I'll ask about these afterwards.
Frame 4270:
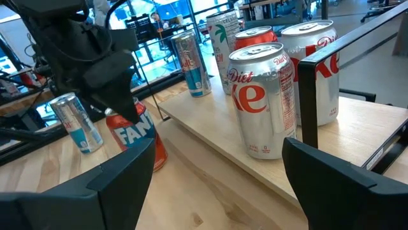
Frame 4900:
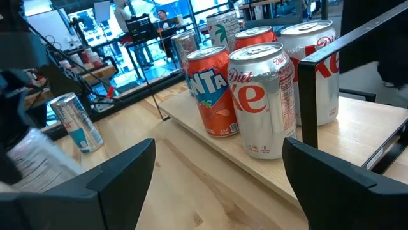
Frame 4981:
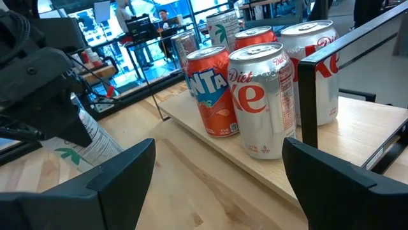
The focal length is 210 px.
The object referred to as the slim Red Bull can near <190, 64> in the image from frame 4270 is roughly 141 millimetres long.
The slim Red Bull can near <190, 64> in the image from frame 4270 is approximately 44 millimetres in width.
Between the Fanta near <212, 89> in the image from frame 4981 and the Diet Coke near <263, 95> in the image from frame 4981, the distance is 85 millimetres.
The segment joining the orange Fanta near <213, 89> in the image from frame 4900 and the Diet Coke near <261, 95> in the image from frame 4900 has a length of 83 millimetres.
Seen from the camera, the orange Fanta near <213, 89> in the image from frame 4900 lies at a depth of 273 millimetres.
